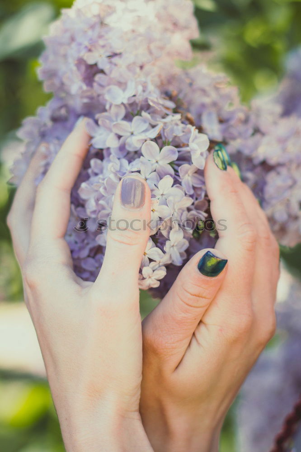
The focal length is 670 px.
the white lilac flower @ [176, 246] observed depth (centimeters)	31.4
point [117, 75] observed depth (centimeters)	32.2
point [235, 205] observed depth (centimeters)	33.0
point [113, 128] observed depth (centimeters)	31.3
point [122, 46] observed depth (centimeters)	32.2
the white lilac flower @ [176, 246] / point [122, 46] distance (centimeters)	10.0
